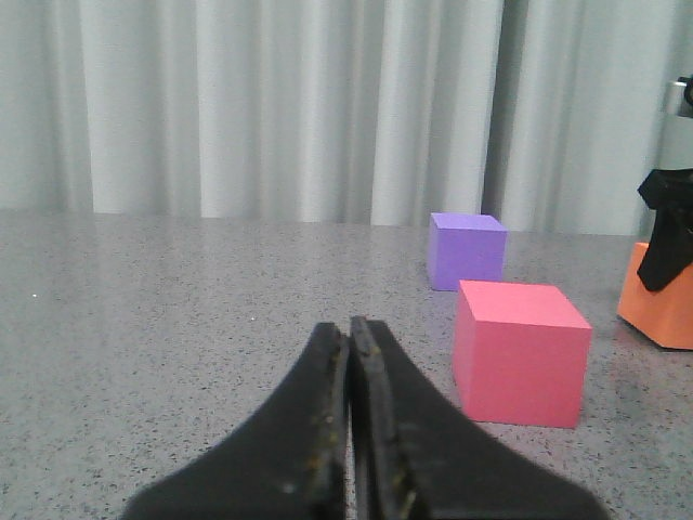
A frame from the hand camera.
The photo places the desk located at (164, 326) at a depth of 0.399 meters.
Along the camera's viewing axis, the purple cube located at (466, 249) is 0.478 meters out.
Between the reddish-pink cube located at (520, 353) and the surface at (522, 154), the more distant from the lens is the surface at (522, 154).
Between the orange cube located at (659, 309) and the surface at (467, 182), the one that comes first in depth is the orange cube located at (659, 309).
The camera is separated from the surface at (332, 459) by 0.069 meters.
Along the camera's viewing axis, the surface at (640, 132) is 0.680 meters out.
